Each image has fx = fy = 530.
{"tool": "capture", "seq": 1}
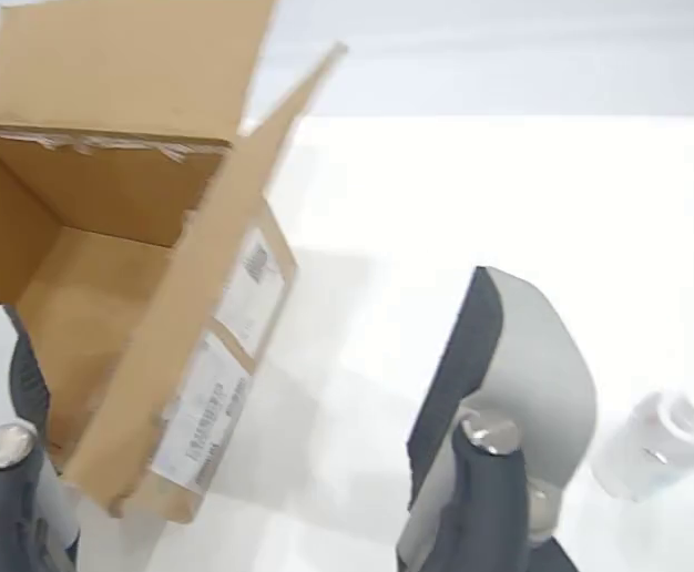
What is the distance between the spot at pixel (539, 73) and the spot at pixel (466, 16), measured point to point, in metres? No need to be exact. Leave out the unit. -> 0.34
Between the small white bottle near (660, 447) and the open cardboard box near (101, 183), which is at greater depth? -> open cardboard box
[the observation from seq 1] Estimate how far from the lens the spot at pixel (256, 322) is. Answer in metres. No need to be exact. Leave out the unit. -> 0.43
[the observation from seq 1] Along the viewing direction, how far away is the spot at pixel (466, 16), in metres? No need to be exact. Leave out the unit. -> 1.63
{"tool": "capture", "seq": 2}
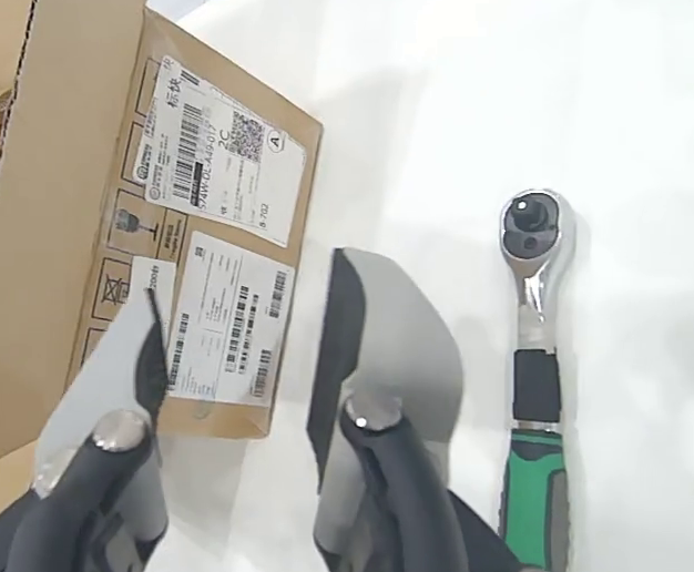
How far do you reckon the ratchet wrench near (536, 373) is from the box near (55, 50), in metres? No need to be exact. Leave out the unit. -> 0.26
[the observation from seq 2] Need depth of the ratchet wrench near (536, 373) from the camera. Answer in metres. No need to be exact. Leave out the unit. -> 0.27
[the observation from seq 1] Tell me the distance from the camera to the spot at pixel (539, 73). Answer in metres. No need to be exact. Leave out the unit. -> 1.45
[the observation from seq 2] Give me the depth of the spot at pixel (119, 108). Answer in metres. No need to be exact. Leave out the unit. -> 0.26
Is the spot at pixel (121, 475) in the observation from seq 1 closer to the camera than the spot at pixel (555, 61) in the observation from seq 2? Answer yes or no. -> Yes
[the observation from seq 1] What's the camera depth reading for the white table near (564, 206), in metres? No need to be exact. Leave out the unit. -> 0.47
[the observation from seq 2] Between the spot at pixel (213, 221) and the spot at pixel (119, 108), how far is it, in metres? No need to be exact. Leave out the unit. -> 0.09
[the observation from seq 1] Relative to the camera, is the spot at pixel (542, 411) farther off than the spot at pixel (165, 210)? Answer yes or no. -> No
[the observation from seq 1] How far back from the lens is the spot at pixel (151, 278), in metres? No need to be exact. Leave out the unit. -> 0.50
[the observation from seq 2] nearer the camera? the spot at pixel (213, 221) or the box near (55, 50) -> box near (55, 50)
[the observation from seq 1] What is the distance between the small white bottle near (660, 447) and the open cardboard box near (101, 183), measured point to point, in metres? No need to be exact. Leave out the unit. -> 0.44
